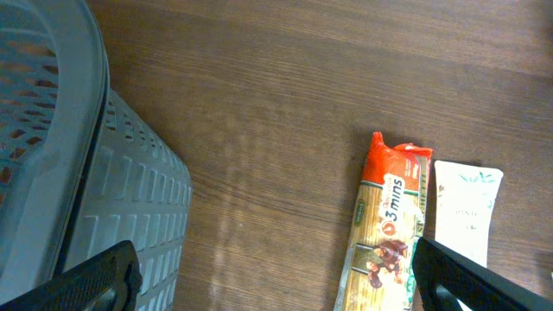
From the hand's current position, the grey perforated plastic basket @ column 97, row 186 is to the left.
